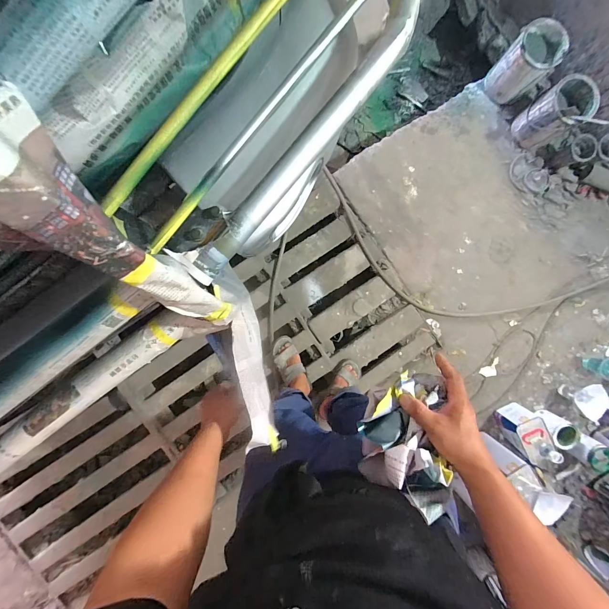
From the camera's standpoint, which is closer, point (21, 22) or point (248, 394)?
point (21, 22)

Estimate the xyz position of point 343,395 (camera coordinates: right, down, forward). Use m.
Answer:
(0.137, 0.317, 1.017)

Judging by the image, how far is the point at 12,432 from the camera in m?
0.49

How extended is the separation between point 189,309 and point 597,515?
2199 millimetres

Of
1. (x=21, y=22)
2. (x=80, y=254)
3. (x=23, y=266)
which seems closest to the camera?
(x=21, y=22)

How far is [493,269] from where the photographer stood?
1331 mm

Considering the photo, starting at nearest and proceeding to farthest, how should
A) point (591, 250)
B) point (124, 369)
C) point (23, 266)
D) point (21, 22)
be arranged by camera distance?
1. point (21, 22)
2. point (23, 266)
3. point (124, 369)
4. point (591, 250)

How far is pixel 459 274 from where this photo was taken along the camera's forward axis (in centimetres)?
130.8

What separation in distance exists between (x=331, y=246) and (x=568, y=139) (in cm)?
110.0

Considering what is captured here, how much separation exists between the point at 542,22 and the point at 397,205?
0.77m

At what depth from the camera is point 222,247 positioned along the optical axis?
0.42 metres

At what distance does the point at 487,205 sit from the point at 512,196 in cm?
12.5

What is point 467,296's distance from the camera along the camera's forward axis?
4.347 feet

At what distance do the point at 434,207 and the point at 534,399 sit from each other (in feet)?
3.37

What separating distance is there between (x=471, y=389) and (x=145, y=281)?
1474mm

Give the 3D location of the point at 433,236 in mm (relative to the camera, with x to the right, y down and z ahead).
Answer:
(566, -297, 1292)

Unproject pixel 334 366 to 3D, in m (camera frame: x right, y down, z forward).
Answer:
(0.129, 0.264, 1.252)

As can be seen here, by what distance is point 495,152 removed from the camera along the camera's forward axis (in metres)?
1.29

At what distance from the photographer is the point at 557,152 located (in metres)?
1.29

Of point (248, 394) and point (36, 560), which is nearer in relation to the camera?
point (248, 394)

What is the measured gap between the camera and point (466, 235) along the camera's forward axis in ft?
4.29

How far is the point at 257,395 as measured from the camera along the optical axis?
49.0cm

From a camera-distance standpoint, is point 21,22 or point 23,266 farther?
point 23,266
